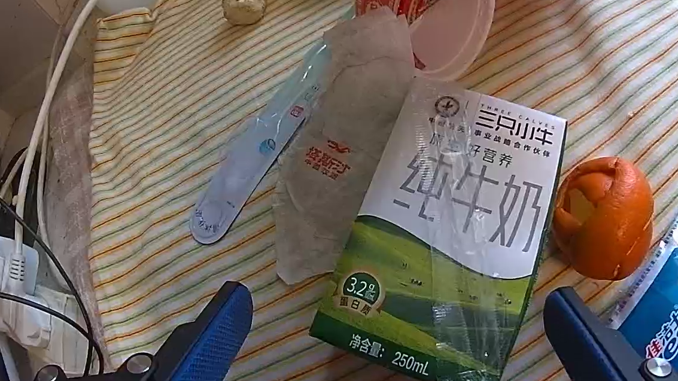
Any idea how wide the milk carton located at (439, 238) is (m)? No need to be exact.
roughly 0.06 m

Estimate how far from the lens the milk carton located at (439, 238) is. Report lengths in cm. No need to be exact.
roughly 12 cm

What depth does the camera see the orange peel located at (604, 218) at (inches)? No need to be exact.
roughly 4 in

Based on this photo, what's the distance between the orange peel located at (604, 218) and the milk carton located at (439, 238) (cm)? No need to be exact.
roughly 6 cm

